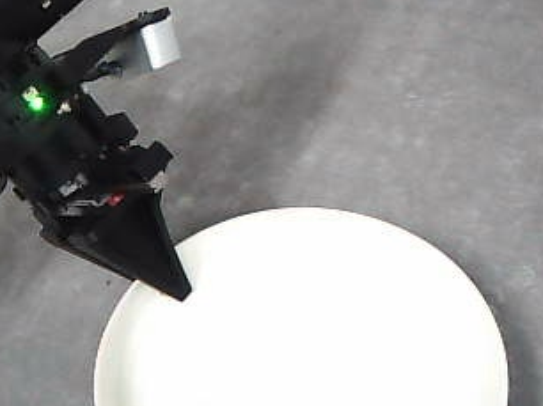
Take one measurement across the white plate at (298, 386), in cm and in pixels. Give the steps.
Real size ~ 21.0 cm
Edges: (94, 386), (506, 386)
Apparent size = 506 - 94 = 412 px
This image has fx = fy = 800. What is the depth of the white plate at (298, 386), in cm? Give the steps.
Depth = focal length * real size / apparent size = 800 * 21.0 / 412 = 40.8 cm
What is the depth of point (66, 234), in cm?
42.4
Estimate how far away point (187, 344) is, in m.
0.458
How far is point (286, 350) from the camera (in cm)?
44.8
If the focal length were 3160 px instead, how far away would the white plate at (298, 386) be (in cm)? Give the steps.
Depth = focal length * real size / apparent size = 3160 * 21.0 / 412 = 161.1 cm
